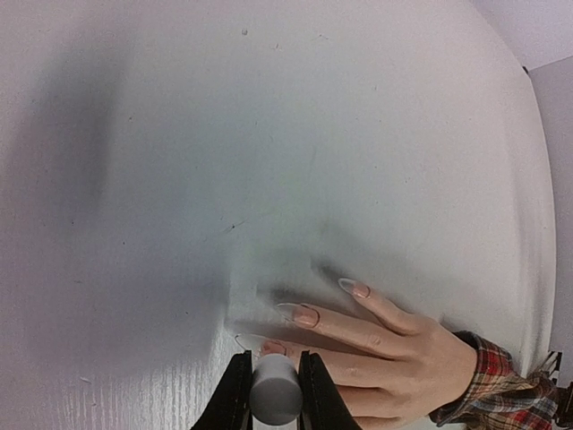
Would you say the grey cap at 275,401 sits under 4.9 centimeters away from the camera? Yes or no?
no
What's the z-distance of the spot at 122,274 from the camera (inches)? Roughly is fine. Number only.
5
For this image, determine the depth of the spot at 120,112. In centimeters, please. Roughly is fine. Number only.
13
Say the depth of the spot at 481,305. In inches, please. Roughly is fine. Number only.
11
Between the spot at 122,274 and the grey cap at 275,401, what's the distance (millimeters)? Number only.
92
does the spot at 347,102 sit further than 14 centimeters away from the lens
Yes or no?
yes
